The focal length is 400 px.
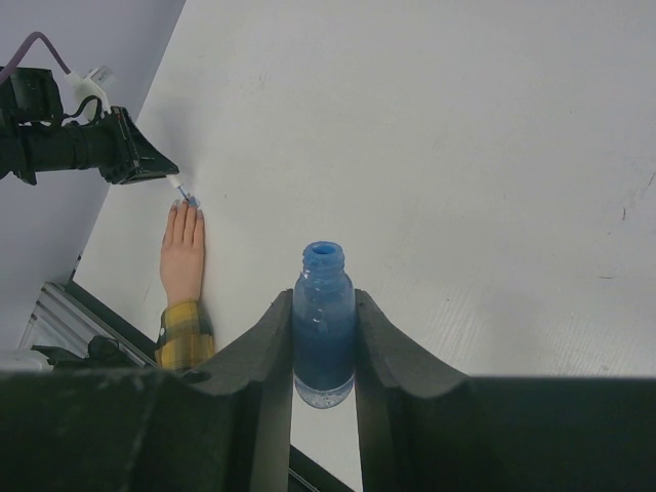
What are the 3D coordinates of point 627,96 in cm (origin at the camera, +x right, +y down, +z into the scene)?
(32.0, -16.5, 42.4)

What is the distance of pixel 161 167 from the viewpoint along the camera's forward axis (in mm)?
614

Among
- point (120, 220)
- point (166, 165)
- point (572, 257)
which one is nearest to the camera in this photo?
point (572, 257)

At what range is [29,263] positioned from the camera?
78.3 cm

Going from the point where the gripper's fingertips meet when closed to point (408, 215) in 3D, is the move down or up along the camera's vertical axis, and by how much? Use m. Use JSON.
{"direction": "up", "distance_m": 0.062}

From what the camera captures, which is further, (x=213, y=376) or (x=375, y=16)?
(x=375, y=16)

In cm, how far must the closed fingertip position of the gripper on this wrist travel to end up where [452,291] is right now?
35.4

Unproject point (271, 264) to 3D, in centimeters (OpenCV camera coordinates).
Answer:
(-8.5, 2.0, 58.7)

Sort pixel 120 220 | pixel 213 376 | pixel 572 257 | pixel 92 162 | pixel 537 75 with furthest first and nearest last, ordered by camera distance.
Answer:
pixel 120 220
pixel 92 162
pixel 537 75
pixel 572 257
pixel 213 376

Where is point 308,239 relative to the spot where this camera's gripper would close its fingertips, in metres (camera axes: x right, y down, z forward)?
(-0.028, -0.034, 0.417)

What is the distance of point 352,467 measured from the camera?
0.489 meters

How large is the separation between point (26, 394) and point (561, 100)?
1.775 feet

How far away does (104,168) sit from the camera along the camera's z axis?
22.68 inches

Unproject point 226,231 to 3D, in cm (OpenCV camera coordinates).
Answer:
(-16.3, -3.2, 63.5)

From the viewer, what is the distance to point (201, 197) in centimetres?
67.1

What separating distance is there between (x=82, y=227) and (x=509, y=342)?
84.8 centimetres

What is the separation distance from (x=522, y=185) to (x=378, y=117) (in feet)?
0.689

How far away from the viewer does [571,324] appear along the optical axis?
0.413m

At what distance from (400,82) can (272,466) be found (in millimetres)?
552

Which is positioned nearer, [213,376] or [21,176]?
[213,376]

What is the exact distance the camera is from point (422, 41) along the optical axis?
53.9 centimetres

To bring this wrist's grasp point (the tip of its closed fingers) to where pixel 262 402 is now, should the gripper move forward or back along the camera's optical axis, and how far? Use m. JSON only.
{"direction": "back", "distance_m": 0.086}

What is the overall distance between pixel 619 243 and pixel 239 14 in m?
0.684

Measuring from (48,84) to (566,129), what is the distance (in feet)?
1.993

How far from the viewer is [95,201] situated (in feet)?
2.792

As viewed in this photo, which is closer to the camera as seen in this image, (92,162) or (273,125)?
(92,162)

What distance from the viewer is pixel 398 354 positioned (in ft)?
0.287
